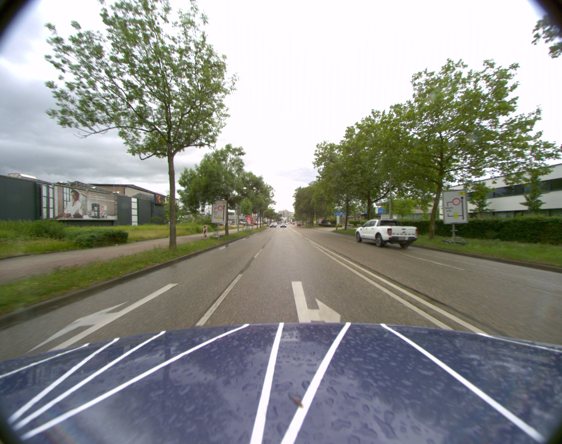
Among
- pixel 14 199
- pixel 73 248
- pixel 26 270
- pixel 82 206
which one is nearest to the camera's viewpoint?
pixel 26 270

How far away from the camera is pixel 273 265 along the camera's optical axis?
7.78m

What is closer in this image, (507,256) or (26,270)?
(26,270)

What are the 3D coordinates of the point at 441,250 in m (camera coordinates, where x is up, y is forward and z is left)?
(-1.54, 11.49, -9.31)

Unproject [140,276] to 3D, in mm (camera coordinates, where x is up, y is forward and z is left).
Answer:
(-1684, 6401, 4583)

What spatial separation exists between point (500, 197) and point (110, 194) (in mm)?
52528

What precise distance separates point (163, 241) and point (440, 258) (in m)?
18.6

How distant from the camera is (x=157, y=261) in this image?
7.84m

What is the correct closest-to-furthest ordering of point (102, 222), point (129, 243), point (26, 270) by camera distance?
point (26, 270)
point (129, 243)
point (102, 222)

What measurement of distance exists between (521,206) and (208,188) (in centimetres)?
3769

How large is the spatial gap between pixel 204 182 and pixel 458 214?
1768 centimetres

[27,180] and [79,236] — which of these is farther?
[27,180]

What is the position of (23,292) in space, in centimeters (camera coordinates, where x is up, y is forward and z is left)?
(-146, 424, 557)

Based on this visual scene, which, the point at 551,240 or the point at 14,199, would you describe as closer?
the point at 551,240

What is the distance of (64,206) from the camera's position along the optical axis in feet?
63.7

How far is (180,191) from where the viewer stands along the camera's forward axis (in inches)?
746

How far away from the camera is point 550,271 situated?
22.4ft

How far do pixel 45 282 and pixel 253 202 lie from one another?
3124 cm

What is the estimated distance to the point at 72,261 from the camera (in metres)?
8.35

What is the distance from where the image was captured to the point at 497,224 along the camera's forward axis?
14131mm

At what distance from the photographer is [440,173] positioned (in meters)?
14.1

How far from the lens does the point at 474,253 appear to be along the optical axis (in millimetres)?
9815

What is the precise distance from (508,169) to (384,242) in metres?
8.96
